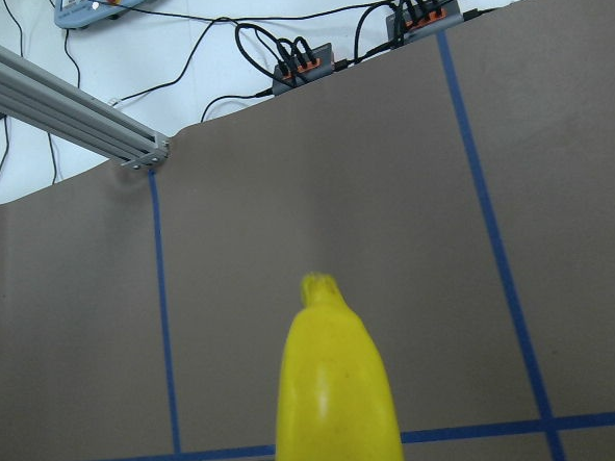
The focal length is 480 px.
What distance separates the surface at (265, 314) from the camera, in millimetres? The depth of the surface at (265, 314) is 538 millimetres.
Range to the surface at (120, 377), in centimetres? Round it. The distance between the lens and the surface at (120, 377) is 61 centimetres.
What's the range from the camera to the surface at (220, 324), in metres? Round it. The surface at (220, 324) appears at a camera distance of 0.56 metres.
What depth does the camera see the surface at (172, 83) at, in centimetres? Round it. Relative to the camera, the surface at (172, 83) sits at a depth of 82 centimetres.
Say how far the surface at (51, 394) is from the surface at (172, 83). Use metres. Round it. The surface at (51, 394) and the surface at (172, 83) are 0.52 metres apart.
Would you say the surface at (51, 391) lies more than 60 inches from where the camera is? Nope.
